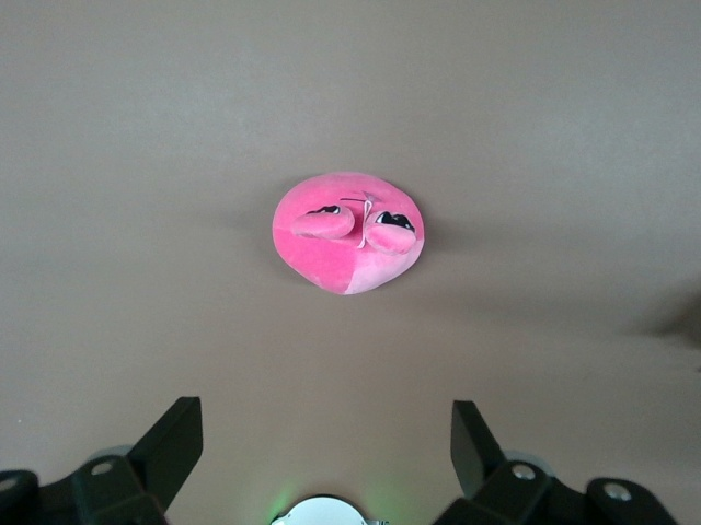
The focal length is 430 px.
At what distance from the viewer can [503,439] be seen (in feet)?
2.154

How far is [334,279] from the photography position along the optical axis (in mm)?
495

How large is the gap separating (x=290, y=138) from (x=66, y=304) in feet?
1.408

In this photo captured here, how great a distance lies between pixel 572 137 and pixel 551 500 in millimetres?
557

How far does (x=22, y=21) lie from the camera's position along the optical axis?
549mm

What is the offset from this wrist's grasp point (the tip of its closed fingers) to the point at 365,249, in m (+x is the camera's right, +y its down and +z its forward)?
(0.023, -0.081, 0.298)

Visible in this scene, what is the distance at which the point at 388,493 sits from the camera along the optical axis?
2.271ft

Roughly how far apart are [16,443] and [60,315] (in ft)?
0.840

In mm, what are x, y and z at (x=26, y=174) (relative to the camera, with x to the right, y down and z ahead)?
(-464, -132, 597)

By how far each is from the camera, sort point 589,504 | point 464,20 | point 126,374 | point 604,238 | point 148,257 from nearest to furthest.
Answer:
point 589,504, point 464,20, point 604,238, point 148,257, point 126,374

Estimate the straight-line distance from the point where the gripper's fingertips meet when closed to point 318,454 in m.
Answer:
0.572

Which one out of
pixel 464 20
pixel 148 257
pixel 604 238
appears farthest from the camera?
pixel 148 257

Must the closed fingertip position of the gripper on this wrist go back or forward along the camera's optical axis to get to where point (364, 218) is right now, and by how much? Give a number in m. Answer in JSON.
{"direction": "forward", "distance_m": 0.291}

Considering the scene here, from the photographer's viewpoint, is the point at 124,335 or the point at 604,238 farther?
the point at 124,335

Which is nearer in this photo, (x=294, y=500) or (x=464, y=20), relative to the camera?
(x=464, y=20)

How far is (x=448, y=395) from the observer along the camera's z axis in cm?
64.5

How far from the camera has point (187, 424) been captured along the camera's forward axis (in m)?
0.139

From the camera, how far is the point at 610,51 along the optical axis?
52.3 cm

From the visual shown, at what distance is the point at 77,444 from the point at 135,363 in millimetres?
192

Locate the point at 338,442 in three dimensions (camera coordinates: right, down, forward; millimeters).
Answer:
(-23, 280, 675)

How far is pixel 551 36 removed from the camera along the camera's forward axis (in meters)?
0.522

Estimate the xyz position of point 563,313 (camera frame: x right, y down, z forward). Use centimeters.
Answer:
(30.0, 6.6, 60.4)

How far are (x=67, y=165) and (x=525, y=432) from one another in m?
0.780

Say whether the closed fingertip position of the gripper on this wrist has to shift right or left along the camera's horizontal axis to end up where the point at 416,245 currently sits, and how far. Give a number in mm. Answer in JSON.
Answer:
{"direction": "right", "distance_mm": 88}

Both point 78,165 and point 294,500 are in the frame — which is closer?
point 78,165

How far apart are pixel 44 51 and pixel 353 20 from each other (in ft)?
1.344

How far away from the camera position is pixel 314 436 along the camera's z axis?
26.55 inches
